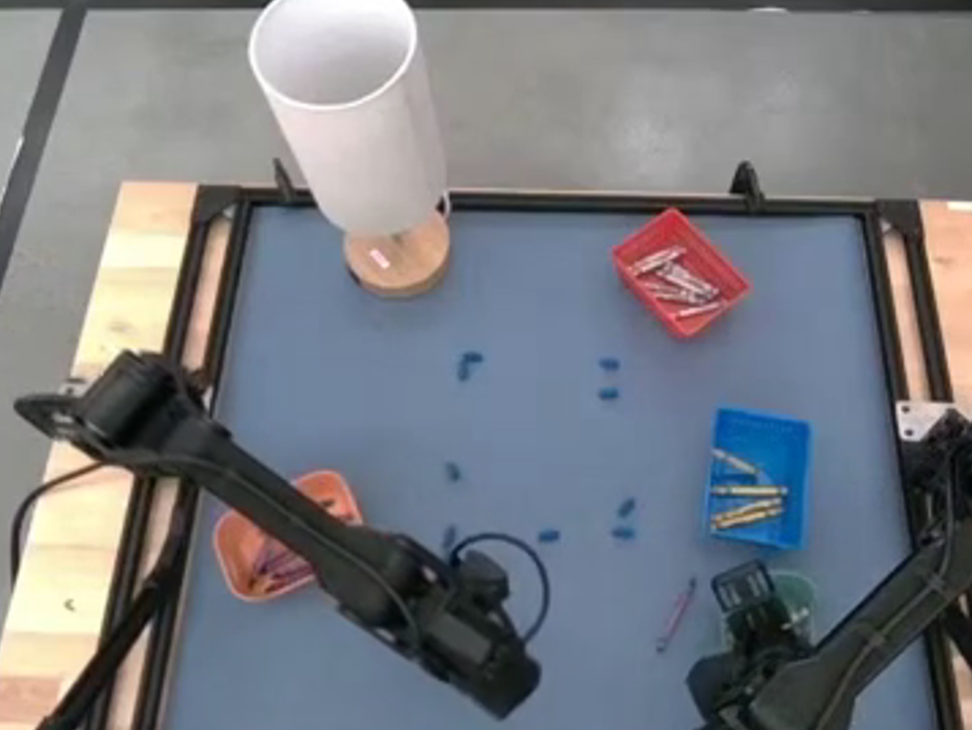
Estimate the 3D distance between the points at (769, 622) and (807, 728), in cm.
19.3
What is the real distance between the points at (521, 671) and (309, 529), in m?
0.256
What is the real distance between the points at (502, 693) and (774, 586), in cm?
27.3
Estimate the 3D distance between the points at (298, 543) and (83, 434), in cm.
18.6
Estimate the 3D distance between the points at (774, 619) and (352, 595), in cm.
40.5
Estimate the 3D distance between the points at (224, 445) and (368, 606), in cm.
16.9
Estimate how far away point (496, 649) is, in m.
0.708
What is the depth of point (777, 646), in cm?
77.8
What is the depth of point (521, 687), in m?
0.793
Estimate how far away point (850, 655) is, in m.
0.641
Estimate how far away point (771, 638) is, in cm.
80.3
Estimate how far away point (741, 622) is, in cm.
83.3
